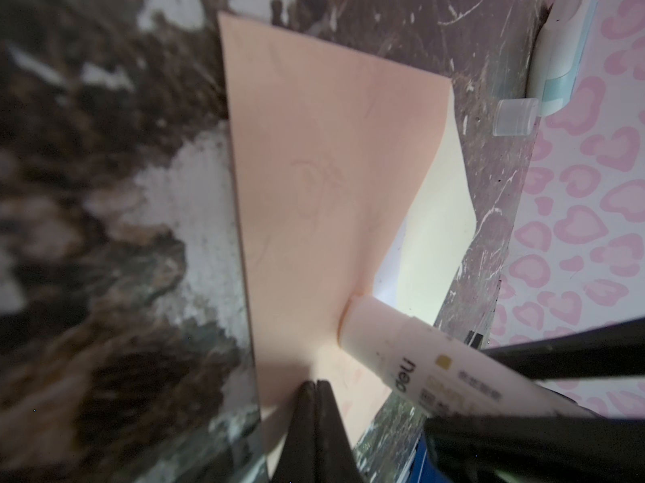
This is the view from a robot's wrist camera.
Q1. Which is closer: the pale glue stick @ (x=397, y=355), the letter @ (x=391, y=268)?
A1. the pale glue stick

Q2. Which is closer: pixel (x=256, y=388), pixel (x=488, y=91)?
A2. pixel (x=256, y=388)

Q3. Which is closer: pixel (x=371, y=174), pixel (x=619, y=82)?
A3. pixel (x=371, y=174)

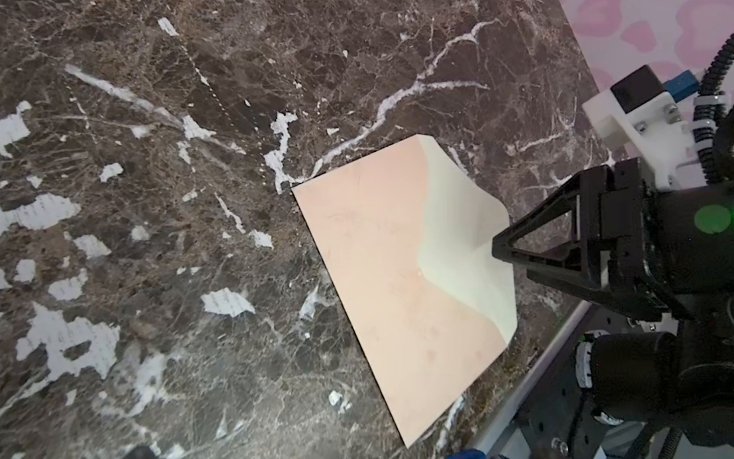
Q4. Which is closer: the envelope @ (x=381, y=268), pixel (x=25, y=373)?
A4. pixel (x=25, y=373)

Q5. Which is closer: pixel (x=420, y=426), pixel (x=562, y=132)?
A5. pixel (x=420, y=426)

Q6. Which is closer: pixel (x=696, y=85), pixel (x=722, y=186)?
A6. pixel (x=722, y=186)

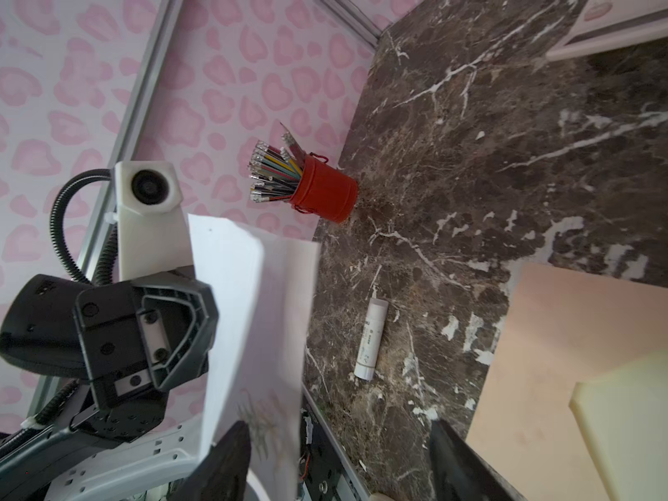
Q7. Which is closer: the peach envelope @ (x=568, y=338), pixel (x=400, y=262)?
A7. the peach envelope @ (x=568, y=338)

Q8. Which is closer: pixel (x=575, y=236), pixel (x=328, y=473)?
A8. pixel (x=575, y=236)

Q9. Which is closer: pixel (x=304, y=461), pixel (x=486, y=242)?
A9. pixel (x=486, y=242)

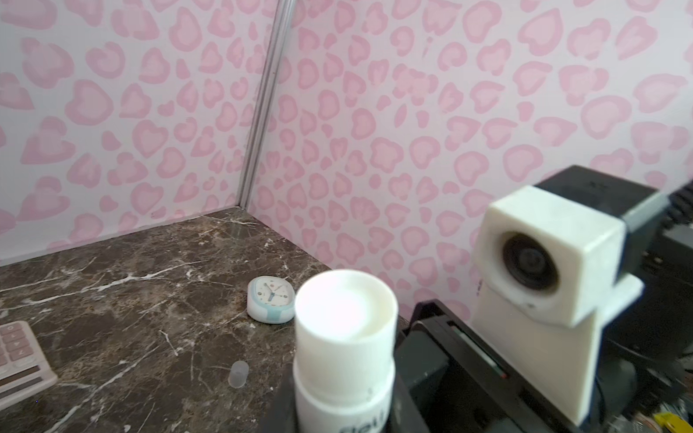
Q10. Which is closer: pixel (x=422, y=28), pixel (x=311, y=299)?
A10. pixel (x=311, y=299)

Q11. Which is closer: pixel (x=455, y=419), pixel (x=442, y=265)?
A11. pixel (x=455, y=419)

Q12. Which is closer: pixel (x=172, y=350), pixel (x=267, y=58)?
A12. pixel (x=172, y=350)

